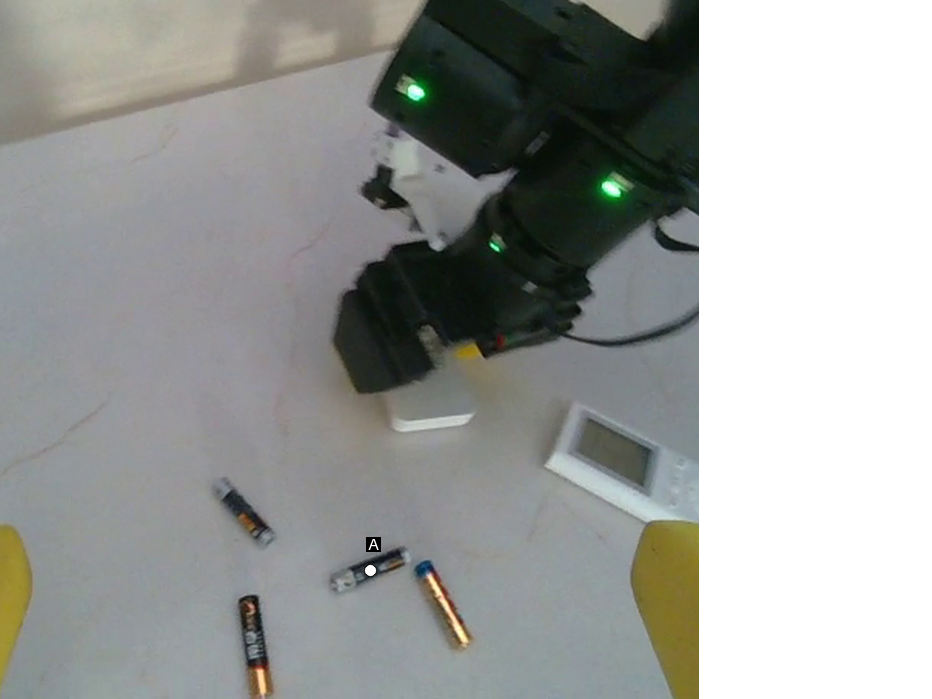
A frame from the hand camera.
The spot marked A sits 231 mm from the gripper's fingertips.
